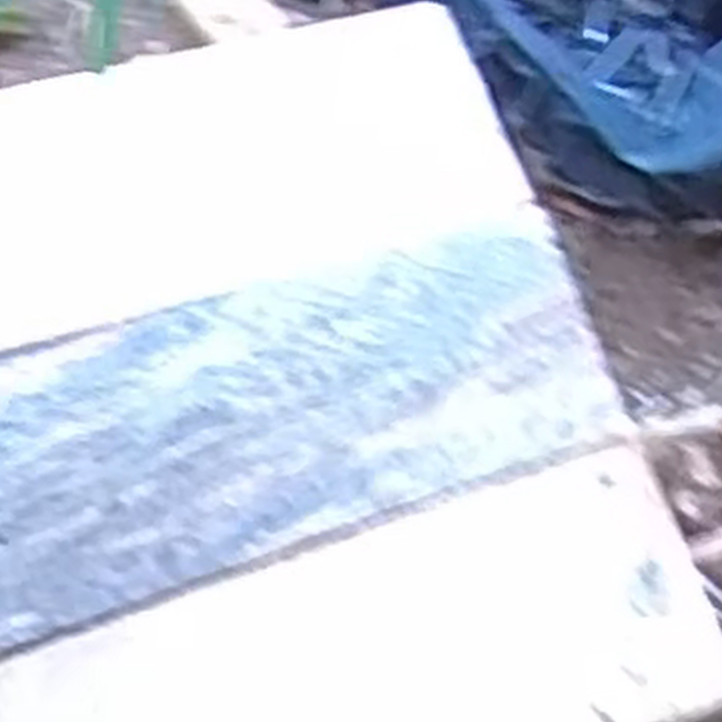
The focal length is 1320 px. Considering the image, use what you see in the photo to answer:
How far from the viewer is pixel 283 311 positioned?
444 mm

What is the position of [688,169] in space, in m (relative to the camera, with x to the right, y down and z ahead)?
(0.137, -0.080, 0.553)

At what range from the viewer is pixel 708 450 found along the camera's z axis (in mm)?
583

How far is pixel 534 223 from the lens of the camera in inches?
18.66

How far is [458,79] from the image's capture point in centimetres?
48.7

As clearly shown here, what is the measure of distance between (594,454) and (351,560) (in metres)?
0.091

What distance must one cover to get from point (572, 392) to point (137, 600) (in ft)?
0.524

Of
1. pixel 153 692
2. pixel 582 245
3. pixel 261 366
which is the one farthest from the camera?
pixel 582 245

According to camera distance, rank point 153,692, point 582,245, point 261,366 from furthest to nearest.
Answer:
point 582,245, point 261,366, point 153,692

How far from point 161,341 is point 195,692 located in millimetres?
112

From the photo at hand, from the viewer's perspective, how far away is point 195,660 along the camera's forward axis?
0.401 metres

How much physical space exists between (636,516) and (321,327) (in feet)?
0.401

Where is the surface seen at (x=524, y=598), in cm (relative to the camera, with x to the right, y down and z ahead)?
(5.2, 7.6, 42.5)

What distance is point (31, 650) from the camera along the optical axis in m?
0.393

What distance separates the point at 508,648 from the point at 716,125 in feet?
0.838

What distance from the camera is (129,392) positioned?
0.426 m

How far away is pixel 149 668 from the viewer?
1.304 feet

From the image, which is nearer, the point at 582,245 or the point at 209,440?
the point at 209,440

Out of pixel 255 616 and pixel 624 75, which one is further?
pixel 624 75

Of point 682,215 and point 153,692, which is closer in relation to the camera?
point 153,692

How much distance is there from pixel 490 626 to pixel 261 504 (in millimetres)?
82

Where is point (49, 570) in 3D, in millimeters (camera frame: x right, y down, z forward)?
(-94, 63, 401)

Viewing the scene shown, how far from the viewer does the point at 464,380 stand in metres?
0.447
